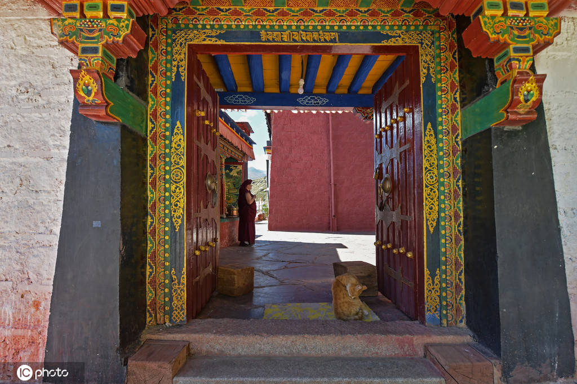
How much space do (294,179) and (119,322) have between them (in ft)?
32.4

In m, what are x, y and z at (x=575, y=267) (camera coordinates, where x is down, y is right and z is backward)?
(0.51, 1.93, -2.09)

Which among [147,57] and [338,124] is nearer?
[147,57]

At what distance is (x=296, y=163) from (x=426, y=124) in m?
9.32

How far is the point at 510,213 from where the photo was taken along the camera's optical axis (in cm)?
205

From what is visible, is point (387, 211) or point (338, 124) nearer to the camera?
point (387, 211)

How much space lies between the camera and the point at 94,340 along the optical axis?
2.02m

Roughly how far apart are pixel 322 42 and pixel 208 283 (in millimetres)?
2592

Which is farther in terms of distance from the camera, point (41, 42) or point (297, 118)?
point (297, 118)

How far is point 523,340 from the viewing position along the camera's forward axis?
201 centimetres

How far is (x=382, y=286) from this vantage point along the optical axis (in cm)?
354

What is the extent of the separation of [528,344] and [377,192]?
6.54 ft

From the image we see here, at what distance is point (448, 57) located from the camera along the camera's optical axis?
8.43 ft

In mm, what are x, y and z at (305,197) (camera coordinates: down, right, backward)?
(222, 623, -11641)

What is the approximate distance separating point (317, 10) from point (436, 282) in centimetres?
246

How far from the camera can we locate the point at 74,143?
213cm

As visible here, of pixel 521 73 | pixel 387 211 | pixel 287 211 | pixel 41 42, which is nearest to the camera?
pixel 521 73

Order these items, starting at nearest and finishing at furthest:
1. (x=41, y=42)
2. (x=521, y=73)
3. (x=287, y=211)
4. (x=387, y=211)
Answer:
(x=521, y=73) → (x=41, y=42) → (x=387, y=211) → (x=287, y=211)

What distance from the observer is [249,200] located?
24.5 ft

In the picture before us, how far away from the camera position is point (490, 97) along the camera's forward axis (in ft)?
6.91

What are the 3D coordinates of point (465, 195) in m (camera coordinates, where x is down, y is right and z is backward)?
(0.03, 1.38, -2.42)

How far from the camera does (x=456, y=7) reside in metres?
2.10

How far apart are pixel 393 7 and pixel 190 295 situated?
2.96 metres
